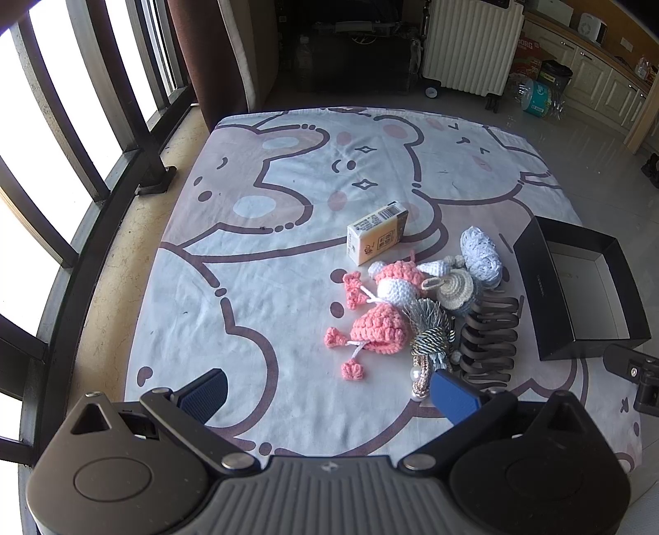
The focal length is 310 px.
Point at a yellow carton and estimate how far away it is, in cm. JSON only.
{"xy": [378, 231], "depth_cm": 32.9}
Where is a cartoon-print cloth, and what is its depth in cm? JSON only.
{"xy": [246, 294], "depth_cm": 35.0}
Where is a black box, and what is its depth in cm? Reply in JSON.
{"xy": [582, 294], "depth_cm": 34.5}
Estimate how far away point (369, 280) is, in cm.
35.5
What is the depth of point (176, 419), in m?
0.07
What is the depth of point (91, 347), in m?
0.37
